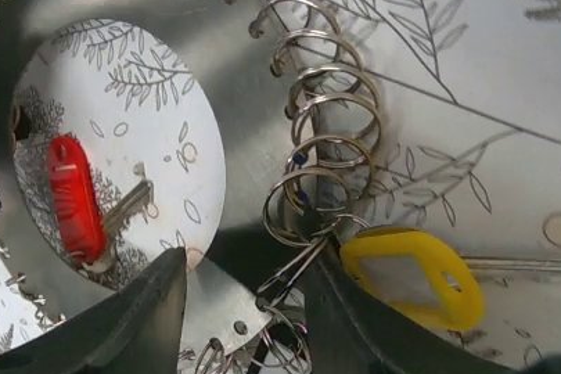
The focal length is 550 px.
Tell me the distance between the camera and the red key. Reply in plain English. -> Looks like 202 mm.
how long is the red key actually, not in the image
Reply in plain English. -> It's about 49 mm long.
